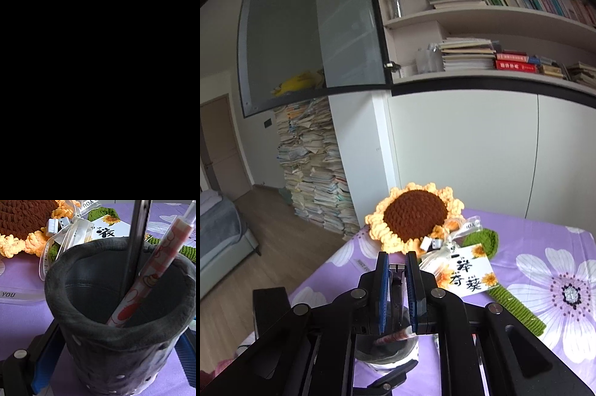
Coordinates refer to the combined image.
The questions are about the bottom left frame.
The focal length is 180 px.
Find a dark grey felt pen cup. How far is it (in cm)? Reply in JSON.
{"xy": [121, 356], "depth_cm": 5.9}
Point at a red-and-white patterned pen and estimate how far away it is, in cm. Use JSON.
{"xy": [158, 262], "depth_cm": 8.5}
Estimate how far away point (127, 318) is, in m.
0.099
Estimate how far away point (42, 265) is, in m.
0.200
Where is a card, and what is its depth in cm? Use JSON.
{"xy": [110, 230], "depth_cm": 25.3}
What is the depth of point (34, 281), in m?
0.208
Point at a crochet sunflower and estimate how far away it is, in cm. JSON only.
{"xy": [18, 219], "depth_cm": 22.0}
